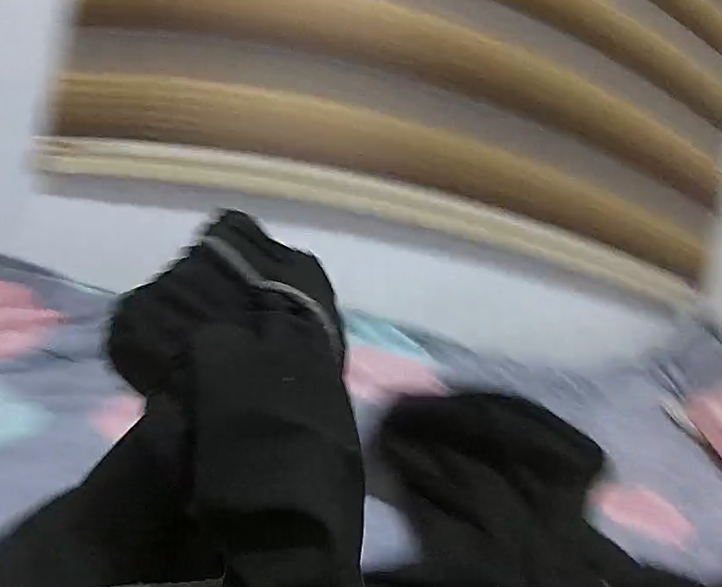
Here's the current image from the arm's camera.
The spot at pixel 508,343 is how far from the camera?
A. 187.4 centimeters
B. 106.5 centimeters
B
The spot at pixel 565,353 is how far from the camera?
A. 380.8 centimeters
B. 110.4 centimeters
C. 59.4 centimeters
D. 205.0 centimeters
B
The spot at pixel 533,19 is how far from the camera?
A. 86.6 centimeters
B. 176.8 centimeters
A
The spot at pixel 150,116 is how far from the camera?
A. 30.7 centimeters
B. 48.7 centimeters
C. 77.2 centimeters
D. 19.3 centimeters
C
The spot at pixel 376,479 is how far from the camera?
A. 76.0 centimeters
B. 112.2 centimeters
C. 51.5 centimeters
C
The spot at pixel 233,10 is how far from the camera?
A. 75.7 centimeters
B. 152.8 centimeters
A
